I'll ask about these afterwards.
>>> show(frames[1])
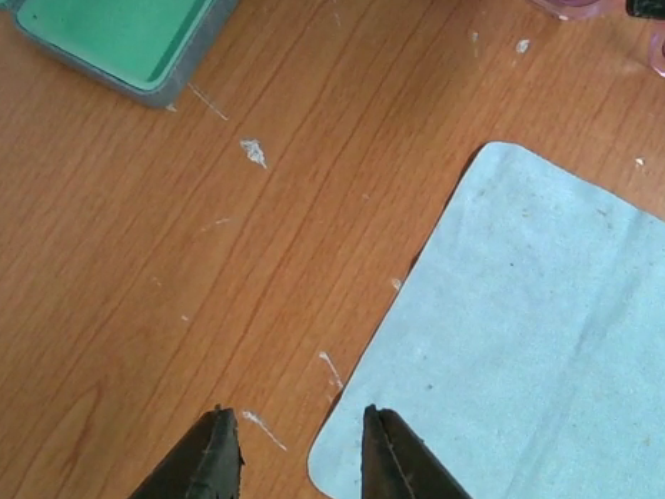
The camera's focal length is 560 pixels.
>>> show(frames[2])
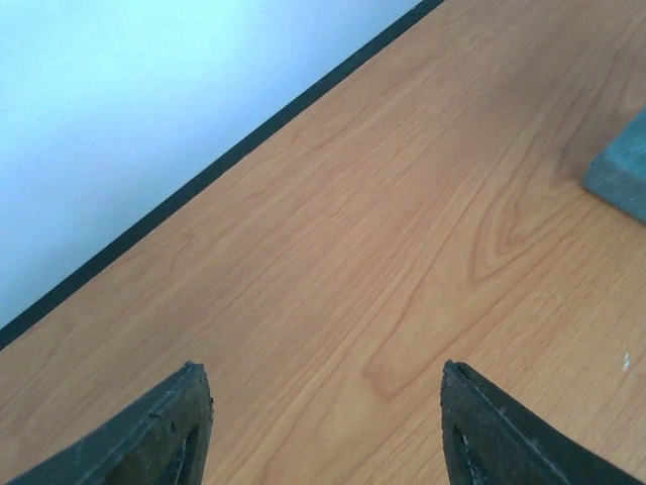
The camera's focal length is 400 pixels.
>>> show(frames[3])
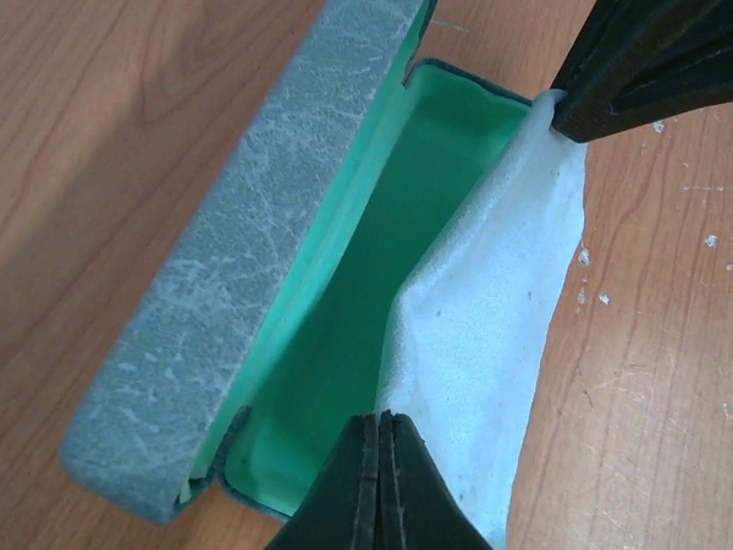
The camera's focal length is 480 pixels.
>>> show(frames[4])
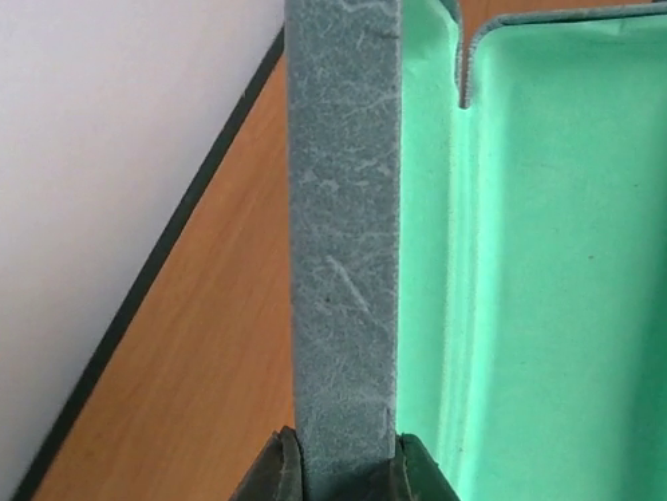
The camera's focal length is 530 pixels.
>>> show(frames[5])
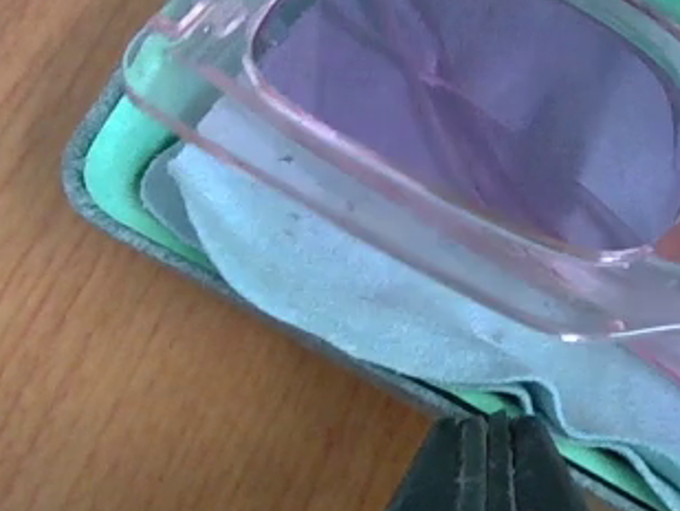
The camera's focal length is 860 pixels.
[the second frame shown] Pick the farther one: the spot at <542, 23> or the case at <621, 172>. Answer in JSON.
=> {"answer": "spot at <542, 23>"}
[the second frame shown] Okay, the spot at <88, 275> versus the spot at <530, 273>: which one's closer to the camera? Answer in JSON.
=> {"answer": "spot at <530, 273>"}
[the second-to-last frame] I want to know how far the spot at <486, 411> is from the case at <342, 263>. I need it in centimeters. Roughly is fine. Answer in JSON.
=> {"answer_cm": 10}
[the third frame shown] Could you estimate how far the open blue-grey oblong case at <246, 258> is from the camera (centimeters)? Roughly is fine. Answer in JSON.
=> {"answer_cm": 8}
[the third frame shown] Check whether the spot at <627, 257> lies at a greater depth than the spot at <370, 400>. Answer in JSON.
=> {"answer": true}
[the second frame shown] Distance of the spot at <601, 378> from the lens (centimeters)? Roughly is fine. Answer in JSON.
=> {"answer_cm": 21}
